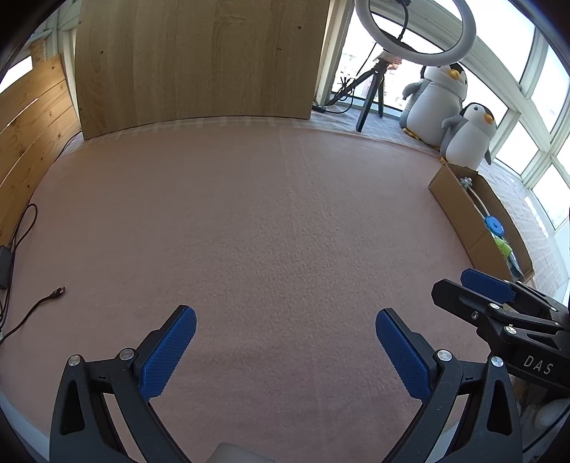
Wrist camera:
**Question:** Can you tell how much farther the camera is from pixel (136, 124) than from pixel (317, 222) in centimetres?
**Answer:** 8.5

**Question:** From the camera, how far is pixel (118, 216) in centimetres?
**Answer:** 22.3

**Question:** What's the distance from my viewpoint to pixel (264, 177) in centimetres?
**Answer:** 29.1

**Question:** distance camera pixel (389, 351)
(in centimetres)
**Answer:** 8.9

